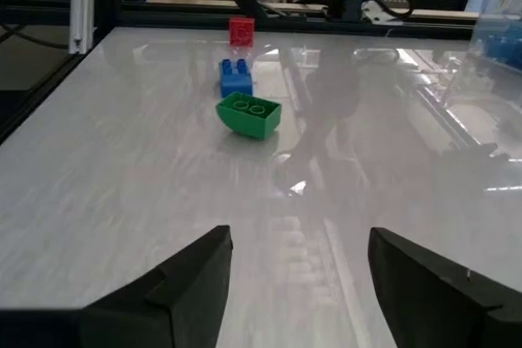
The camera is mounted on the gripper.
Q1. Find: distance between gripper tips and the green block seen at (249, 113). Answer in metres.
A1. The fingertips are 0.191 metres from the green block seen at (249, 113).

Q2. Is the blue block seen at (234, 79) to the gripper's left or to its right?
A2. Pretty sure it's left.

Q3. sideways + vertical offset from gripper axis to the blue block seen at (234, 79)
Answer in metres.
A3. In the gripper frame, pointing the fingers straight at the blue block seen at (234, 79) calls for a shift of 0.043 metres to the left and 0.036 metres up.

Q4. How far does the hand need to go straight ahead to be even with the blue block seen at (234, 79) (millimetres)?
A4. Estimated 262 millimetres.

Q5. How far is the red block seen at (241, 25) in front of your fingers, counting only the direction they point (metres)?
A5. 0.397 metres from the fingertips.

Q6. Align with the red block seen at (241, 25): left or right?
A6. Left, judging by the image.

